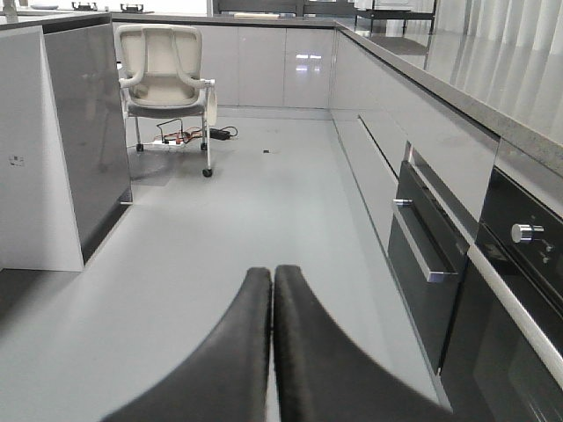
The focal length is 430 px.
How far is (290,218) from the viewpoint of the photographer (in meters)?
2.15

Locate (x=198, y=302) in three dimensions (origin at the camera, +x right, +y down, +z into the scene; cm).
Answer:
(-25.6, 39.4, 154.0)

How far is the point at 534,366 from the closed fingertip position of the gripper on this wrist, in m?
0.74

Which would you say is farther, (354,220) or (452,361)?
(354,220)

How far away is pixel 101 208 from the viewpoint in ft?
6.21

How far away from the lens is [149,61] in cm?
230.4

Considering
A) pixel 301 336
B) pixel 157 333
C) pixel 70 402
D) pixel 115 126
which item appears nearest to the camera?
pixel 301 336

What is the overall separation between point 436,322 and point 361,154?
1.32m

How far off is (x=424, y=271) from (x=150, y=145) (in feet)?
7.94

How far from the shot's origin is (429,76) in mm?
1176

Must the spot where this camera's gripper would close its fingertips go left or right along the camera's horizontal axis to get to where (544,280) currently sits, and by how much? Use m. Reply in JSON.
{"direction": "right", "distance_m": 0.427}

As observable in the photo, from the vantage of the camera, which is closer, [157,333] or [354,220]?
[157,333]

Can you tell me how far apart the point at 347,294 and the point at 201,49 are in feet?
4.94

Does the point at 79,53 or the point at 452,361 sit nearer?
the point at 452,361

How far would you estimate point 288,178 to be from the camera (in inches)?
103.55

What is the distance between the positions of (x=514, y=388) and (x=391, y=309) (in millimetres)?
777

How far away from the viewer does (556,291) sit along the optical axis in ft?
2.14

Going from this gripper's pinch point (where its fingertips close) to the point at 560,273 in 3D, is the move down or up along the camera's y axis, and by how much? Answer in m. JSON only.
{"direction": "down", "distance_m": 0.091}

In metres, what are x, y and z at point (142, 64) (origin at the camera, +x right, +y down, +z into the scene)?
(-0.676, -0.669, 2.292)

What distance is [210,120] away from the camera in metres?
2.57

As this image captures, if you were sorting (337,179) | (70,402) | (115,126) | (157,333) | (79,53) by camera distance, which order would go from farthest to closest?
1. (337,179)
2. (115,126)
3. (79,53)
4. (157,333)
5. (70,402)

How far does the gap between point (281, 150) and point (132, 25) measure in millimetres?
1289

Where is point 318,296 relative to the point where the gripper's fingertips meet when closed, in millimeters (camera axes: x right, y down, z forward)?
(172, 353, 1465)

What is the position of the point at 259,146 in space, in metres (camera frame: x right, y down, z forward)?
(-0.086, -0.335, 3.188)

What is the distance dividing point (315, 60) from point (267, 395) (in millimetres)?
3048

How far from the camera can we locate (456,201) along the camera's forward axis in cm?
103.6

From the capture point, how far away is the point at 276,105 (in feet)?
12.71
